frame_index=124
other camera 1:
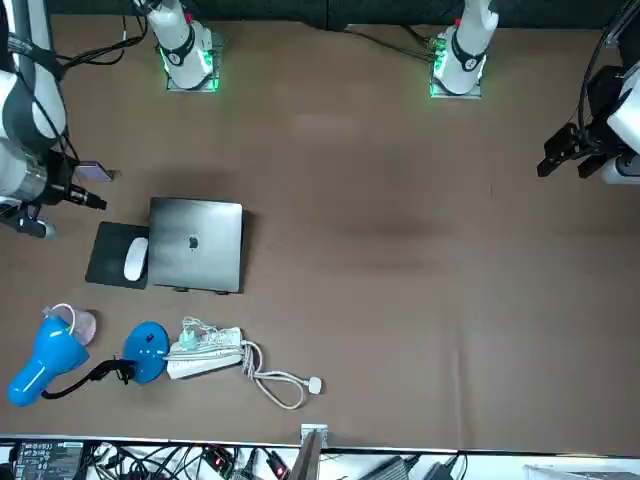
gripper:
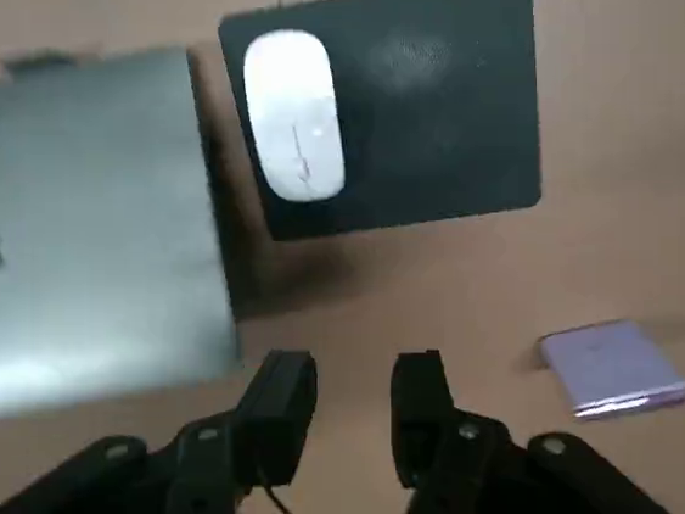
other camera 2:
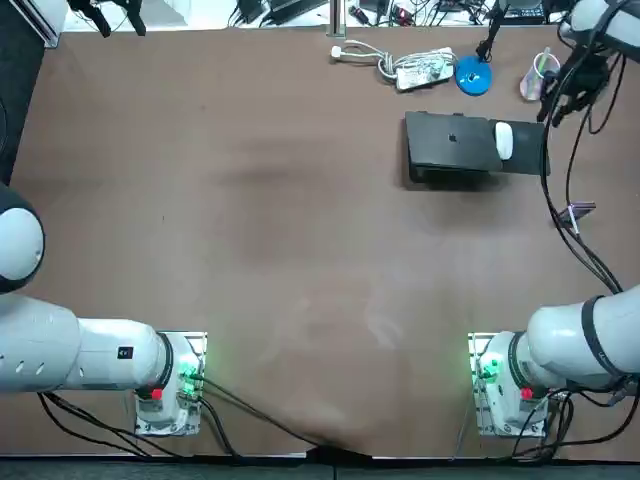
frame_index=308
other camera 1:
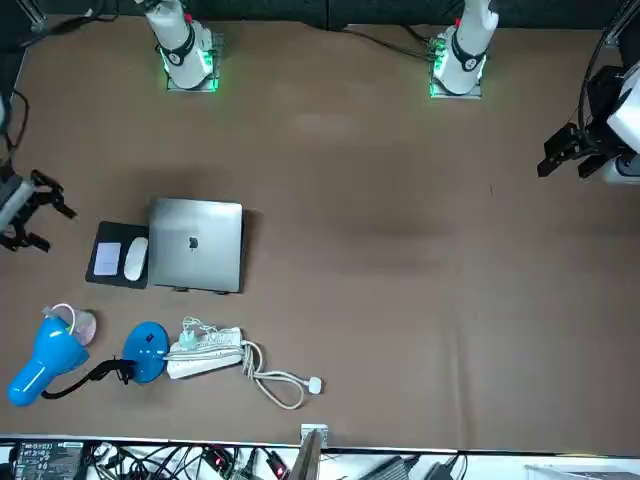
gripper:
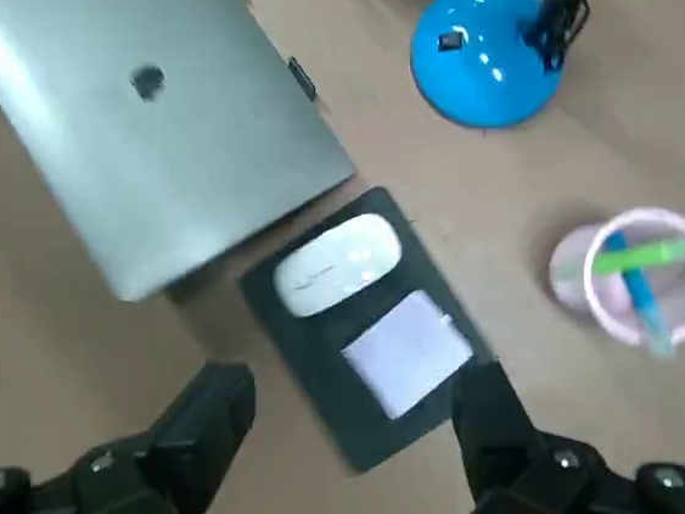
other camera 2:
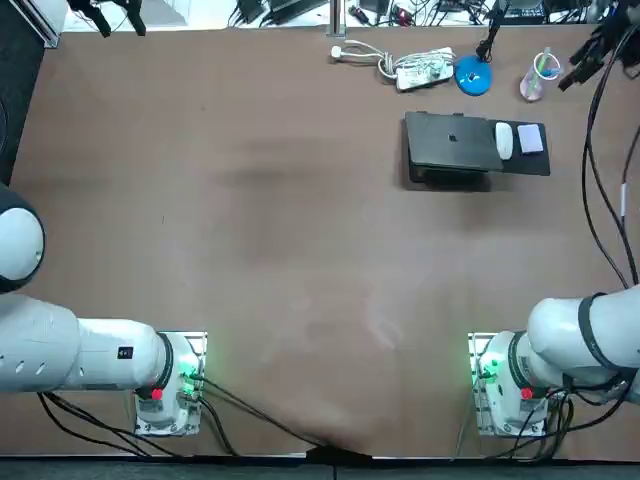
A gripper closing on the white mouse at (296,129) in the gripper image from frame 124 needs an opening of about 56 millimeters.
